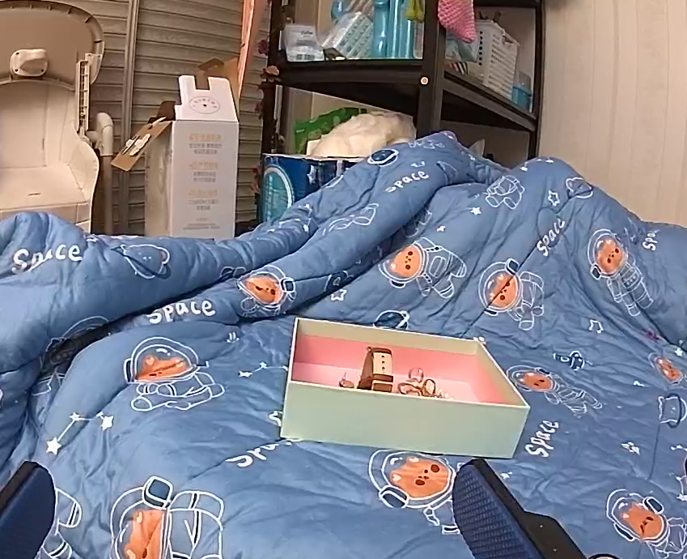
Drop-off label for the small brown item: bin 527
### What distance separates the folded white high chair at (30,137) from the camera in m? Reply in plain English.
It's 1.25 meters away.

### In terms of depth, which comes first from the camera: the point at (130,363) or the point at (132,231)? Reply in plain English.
the point at (130,363)

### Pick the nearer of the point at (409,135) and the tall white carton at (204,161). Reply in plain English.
The tall white carton at (204,161) is nearer the lens.

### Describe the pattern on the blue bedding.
Cartoon animal astronauts, stars, planets and the word "Space"

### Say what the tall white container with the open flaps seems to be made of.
Cardboard

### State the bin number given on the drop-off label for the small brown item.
The label gives bin 527.

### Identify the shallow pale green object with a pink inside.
It is an open box holding a few small items.

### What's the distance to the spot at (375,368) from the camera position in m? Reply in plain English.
Close to 0.41 meters.

